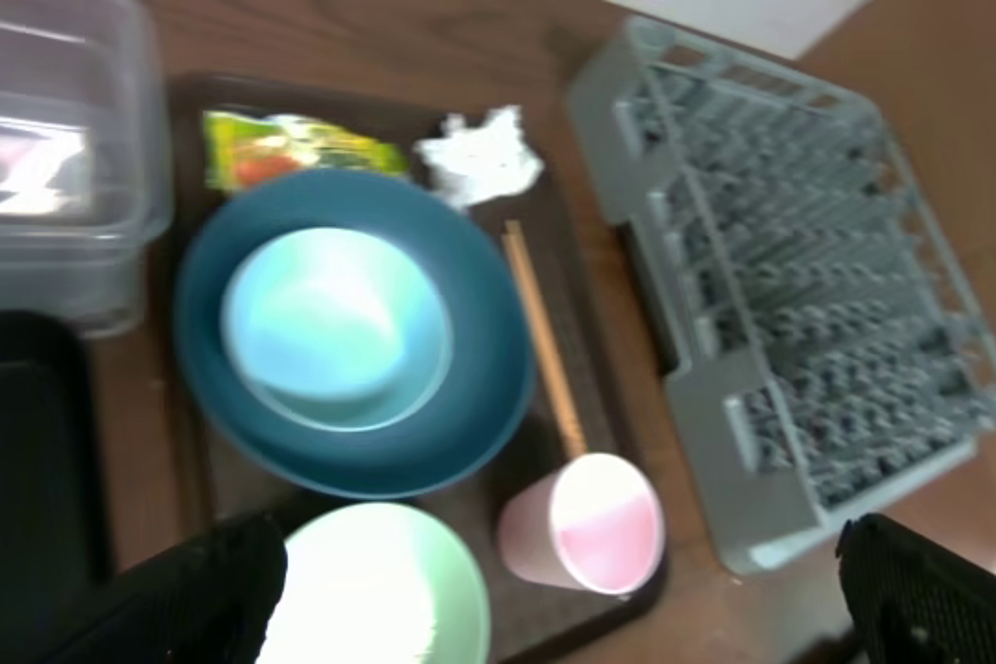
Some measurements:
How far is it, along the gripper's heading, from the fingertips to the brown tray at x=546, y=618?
0.19 metres in the pointing direction.

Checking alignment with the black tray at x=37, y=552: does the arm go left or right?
Left for the black tray at x=37, y=552.

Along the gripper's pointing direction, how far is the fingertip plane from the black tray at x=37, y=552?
Approx. 0.12 metres.

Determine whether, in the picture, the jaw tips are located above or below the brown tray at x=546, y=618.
The jaw tips appear above the brown tray at x=546, y=618 in the picture.

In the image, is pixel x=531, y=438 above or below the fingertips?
In the image, pixel x=531, y=438 is above the fingertips.

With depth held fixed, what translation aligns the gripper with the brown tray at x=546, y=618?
Shift it 0.01 metres to the left and 0.26 metres down.

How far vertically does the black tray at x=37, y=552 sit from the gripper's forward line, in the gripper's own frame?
Move 0.13 metres down.

